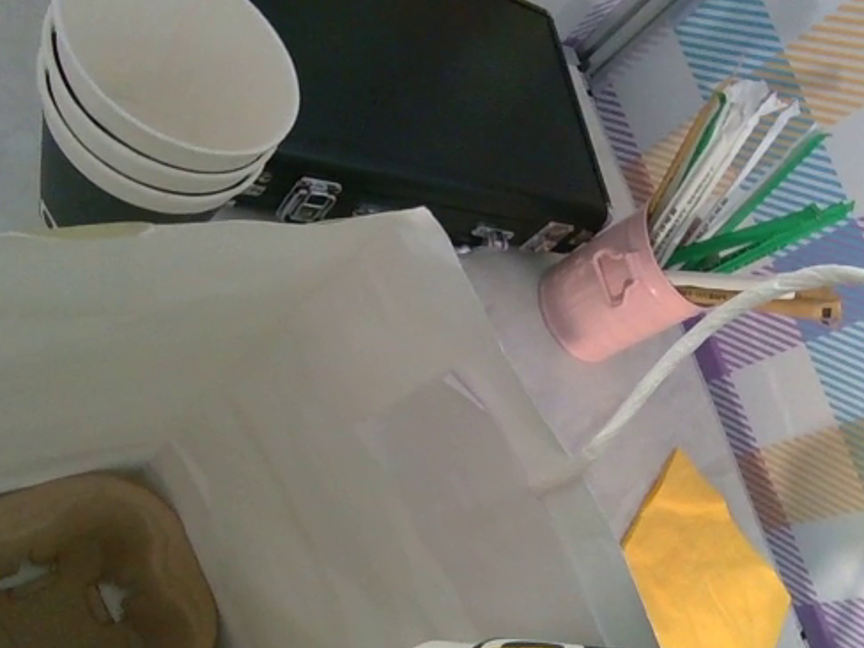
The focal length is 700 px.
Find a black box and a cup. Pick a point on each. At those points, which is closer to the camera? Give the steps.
Black box: at (441, 105), depth ≈ 46.2 cm
Cup: at (606, 298), depth ≈ 51.9 cm
Comparison: 46.2 < 51.9
Closer to the camera: black box
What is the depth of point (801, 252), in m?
0.677
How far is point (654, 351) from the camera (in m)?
0.653
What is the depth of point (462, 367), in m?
0.154
